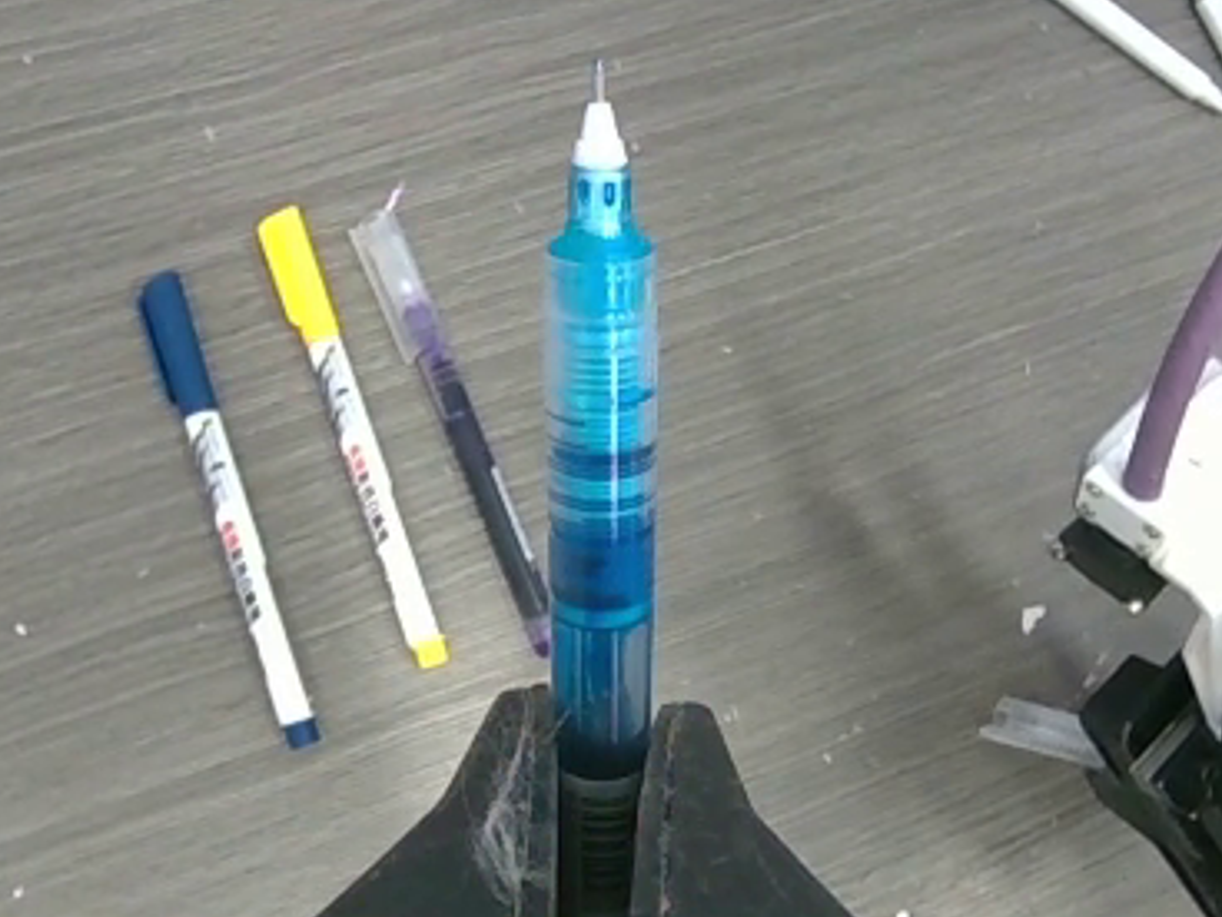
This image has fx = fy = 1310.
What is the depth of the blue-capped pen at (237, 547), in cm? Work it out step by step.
Actual span ≈ 13.9 cm
Opposite edges: (156, 278), (297, 746)
Span in the image = √((297 - 156)² + (746 - 278)²) = 489 px
Depth = focal length · actual span / span in the image = 1310 · 13.9 / 489 = 37.2 cm
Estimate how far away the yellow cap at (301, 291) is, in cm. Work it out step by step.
Actual span ≈ 3.9 cm
Opposite edges: (276, 214), (318, 340)
Span in the image = √((318 - 276)² + (340 - 214)²) = 133 px
Depth = focal length · actual span / span in the image = 1310 · 3.9 / 133 = 38.4 cm
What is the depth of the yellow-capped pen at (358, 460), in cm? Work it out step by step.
Actual span ≈ 13.8 cm
Opposite edges: (277, 214), (427, 665)
Span in the image = √((427 - 277)² + (665 - 214)²) = 475 px
Depth = focal length · actual span / span in the image = 1310 · 13.8 / 475 = 38.1 cm
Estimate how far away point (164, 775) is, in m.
0.369
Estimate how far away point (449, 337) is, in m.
0.394
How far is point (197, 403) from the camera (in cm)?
37.0
